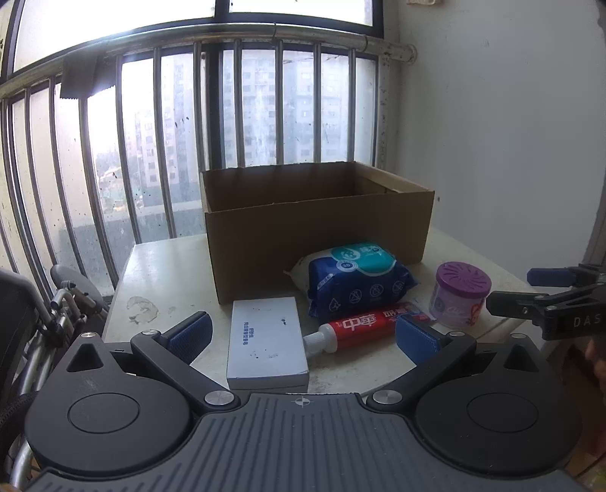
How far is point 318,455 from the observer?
0.141ft

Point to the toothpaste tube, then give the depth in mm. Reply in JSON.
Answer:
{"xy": [360, 329], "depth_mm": 244}

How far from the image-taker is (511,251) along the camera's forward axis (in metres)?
0.558

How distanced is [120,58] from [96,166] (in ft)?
1.085

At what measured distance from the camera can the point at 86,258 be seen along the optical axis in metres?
0.743

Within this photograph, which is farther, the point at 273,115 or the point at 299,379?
the point at 273,115

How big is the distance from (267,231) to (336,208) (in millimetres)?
77

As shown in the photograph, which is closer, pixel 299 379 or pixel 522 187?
pixel 299 379

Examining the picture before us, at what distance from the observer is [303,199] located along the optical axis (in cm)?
50.0

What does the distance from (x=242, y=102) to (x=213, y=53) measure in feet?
0.605

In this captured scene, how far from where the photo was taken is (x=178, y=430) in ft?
0.153

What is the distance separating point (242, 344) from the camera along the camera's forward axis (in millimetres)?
206

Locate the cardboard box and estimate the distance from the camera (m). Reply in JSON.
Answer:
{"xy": [318, 235], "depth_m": 0.306}

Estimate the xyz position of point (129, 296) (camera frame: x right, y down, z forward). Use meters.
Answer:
(-0.216, 0.065, 0.310)

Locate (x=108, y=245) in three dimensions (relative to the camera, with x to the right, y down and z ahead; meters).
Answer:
(-0.597, 0.001, 0.743)

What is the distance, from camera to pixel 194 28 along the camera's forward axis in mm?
579

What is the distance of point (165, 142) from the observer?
0.723 metres

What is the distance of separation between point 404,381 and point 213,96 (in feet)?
2.811

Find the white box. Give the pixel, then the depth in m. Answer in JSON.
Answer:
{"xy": [267, 341], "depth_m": 0.212}
